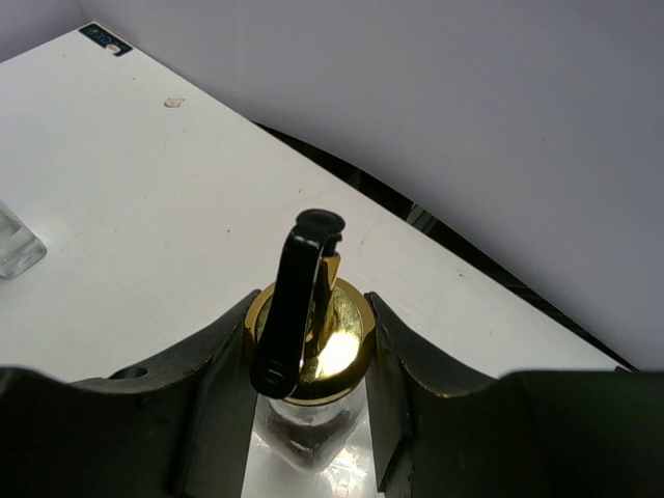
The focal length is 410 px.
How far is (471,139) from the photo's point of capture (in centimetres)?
44.7

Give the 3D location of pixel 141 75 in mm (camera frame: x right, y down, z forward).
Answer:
(-316, -298, 666)

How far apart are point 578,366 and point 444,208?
9.89 inches

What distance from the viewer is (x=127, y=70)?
2.199ft

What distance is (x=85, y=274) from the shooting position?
477mm

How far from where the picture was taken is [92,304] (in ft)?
1.506

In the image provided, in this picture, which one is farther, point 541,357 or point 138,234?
point 138,234

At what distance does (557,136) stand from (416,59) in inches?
6.35

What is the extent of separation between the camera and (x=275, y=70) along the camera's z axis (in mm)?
564

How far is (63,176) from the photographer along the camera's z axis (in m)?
0.546

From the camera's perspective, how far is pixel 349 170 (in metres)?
0.626

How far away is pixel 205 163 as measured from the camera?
1.909 feet

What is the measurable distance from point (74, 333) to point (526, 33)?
533 millimetres

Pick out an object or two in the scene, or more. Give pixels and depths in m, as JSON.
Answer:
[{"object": "gold cap", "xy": [337, 342], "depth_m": 0.115}]

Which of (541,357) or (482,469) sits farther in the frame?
(541,357)

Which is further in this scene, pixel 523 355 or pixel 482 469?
pixel 523 355

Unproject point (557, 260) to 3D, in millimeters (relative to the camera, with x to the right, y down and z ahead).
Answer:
(264, 7, 473)

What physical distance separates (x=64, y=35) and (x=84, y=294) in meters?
0.521
